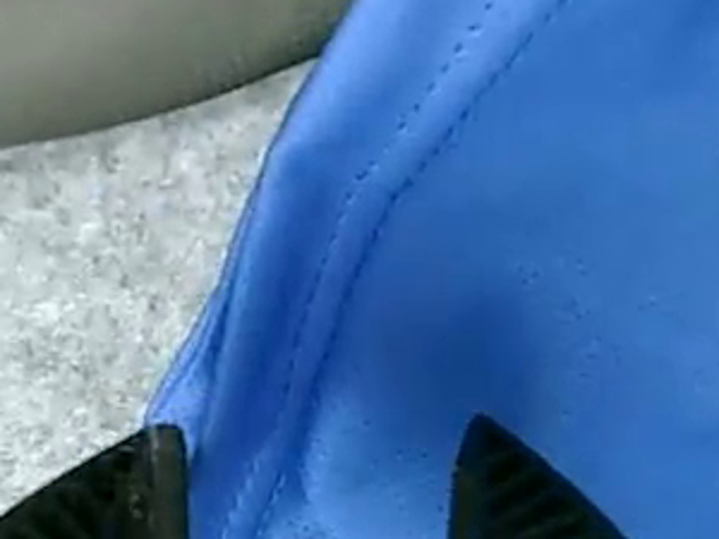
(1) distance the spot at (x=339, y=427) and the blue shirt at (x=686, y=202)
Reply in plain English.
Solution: Estimated: 51 millimetres.
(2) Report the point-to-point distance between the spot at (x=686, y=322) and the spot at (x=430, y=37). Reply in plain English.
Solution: Roughly 51 millimetres in a straight line.
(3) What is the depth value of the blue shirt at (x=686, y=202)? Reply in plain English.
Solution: Estimated at 137 millimetres.
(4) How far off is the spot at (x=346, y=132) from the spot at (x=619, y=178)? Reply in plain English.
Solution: ~34 millimetres
